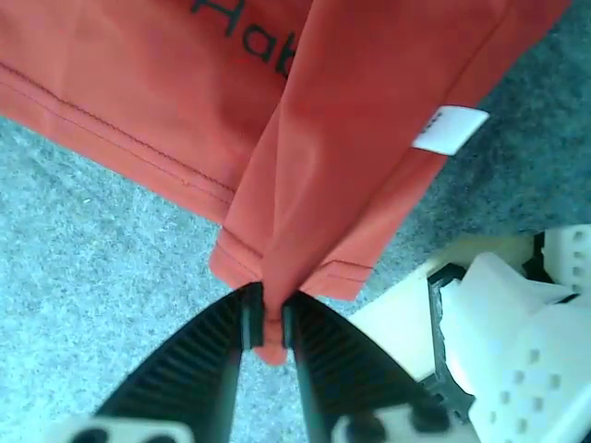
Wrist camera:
Q1. Tell me the distance from the camera to point [455, 402].
A1. 234 millimeters.

Q2. I'm trying to tell which is farther from the camera, point [478, 198] or point [9, 61].
A2. Point [478, 198].

Q3. dist point [586, 185] to point [584, 70]?
A3. 47 millimeters.

